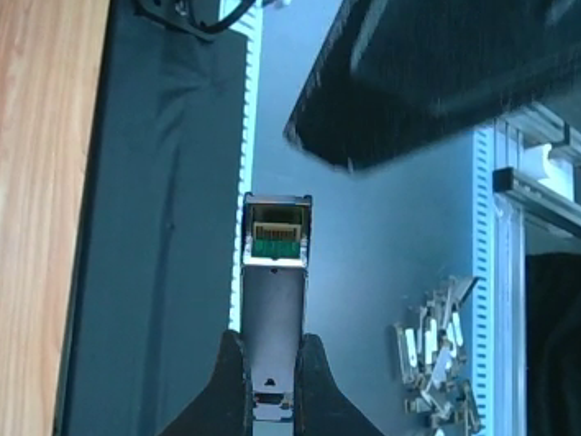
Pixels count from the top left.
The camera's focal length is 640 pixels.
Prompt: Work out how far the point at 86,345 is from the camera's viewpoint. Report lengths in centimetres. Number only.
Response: 39

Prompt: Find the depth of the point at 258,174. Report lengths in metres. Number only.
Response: 0.52

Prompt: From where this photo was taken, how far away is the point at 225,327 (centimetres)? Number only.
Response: 47

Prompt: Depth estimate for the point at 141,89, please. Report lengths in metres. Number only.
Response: 0.45

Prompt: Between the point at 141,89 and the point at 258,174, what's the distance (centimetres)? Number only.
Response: 12

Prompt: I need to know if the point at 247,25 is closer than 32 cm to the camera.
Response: no

